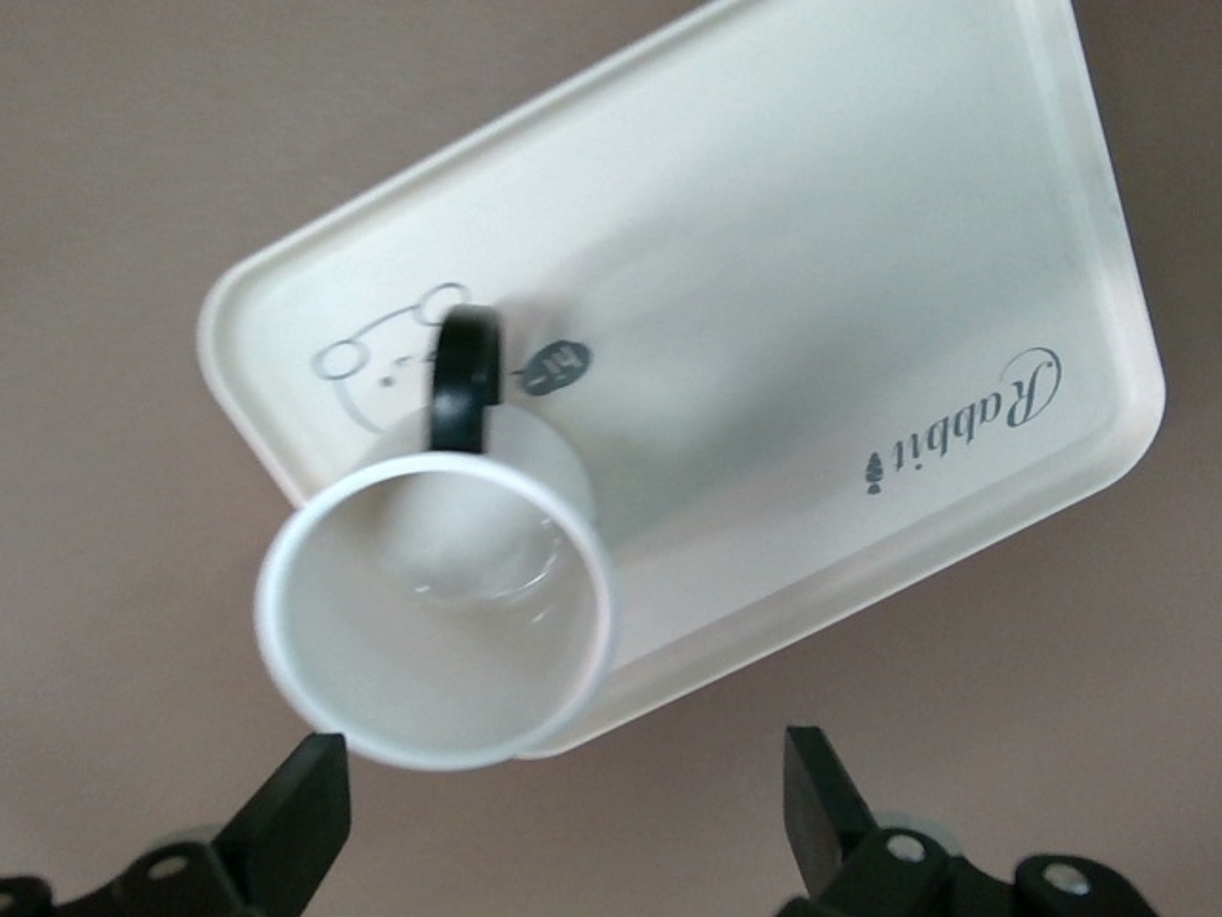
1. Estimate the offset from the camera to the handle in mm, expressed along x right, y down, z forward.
(-40, -26, 195)
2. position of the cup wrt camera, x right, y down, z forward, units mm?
(-70, 52, 285)
